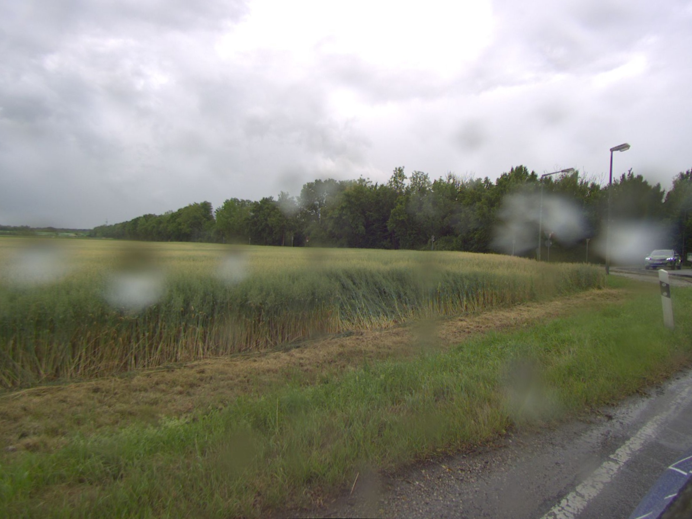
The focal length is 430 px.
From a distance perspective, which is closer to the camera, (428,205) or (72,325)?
(72,325)

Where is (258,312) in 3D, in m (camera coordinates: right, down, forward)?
(-1.44, 0.84, 7.09)

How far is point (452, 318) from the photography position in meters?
9.61

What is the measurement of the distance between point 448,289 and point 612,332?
188 inches

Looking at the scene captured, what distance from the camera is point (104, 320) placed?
555cm

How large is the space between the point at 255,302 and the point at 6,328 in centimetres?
305

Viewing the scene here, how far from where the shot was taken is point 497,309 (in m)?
10.7

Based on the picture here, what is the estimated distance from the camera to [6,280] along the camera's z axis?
5.88 m

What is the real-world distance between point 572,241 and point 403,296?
4947 centimetres

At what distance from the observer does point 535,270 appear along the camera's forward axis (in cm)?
1387

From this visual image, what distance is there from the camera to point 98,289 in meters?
5.66

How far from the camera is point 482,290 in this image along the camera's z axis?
1127 centimetres

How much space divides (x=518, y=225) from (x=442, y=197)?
1344cm

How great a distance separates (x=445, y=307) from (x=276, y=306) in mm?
4601

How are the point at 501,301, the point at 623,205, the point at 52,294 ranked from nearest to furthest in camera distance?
the point at 52,294
the point at 501,301
the point at 623,205

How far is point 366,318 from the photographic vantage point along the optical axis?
8856mm

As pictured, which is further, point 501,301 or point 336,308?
point 501,301

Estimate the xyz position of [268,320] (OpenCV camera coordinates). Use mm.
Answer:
(-1249, 947, 6898)

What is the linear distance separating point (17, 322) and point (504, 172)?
6411 cm

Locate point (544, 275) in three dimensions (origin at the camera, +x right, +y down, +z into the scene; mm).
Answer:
(6305, 481, 13792)

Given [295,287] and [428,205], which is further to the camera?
[428,205]

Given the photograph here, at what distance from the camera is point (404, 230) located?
227ft

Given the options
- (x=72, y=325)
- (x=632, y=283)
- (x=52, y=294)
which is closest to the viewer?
(x=72, y=325)
